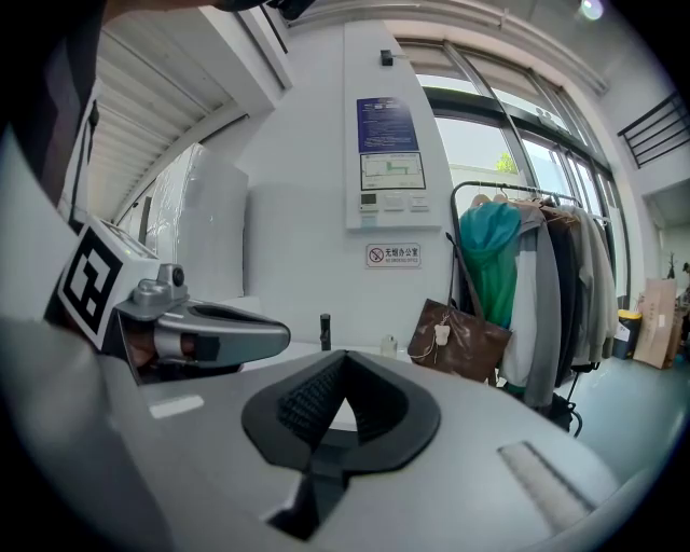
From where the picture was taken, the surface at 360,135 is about 68.8 cm away.
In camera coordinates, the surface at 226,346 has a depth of 9.4 cm.
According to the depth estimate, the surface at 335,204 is 74.2 cm from the camera.
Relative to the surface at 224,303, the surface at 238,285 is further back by 10.5 cm.
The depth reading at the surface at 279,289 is 78.1 cm.
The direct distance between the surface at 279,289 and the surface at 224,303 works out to 26.7 cm.
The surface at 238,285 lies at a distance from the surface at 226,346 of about 78.6 cm.
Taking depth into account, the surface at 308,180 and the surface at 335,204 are 21.0 cm apart.
